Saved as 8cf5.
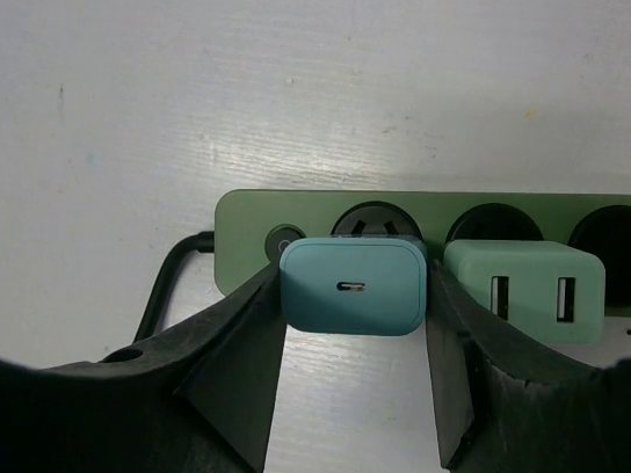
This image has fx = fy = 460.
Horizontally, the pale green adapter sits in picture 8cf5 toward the right.
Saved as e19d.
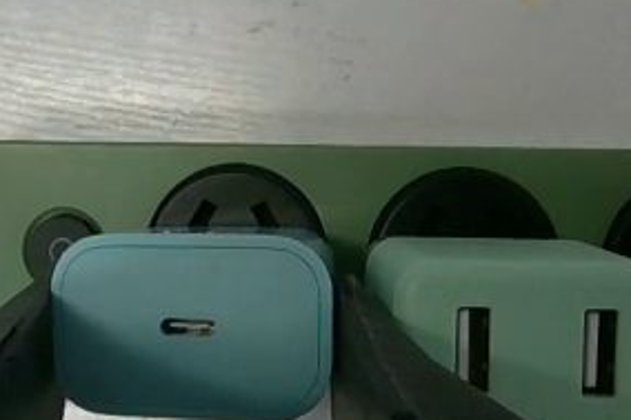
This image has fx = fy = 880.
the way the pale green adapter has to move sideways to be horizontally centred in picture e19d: left.
